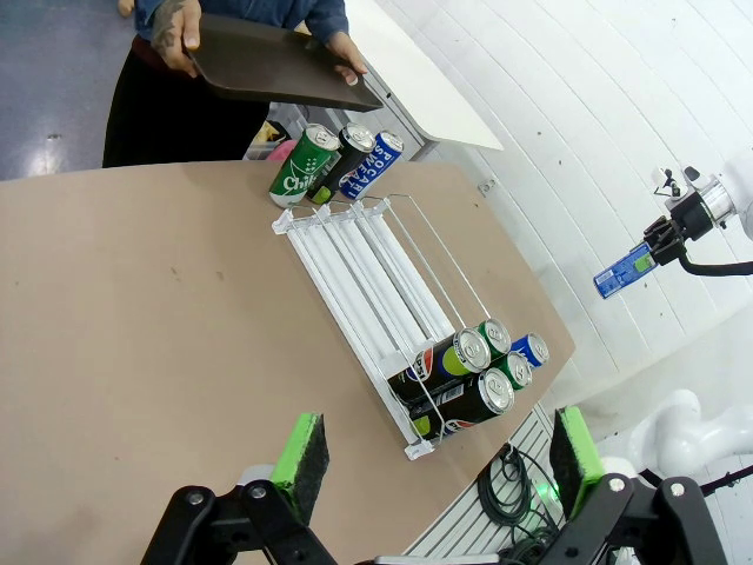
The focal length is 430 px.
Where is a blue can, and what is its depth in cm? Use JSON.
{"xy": [532, 346], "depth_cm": 58.4}
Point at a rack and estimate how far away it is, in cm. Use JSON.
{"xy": [385, 308], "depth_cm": 63.8}
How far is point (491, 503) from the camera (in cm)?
75.8
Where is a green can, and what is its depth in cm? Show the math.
Location: (492, 330)
Opposite edges: (487, 319), (504, 354)
Size in the image = √((504 − 487)² + (354 − 319)²) = 39 px
Real size ≈ 5.1 cm
Distance = focal length × real size ÷ size in the image = 430 × 5.1 ÷ 39 = 56.2 cm
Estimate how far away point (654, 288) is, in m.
1.63
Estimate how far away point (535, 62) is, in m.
1.78
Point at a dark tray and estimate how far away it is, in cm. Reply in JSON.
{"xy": [271, 55], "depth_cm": 62.1}
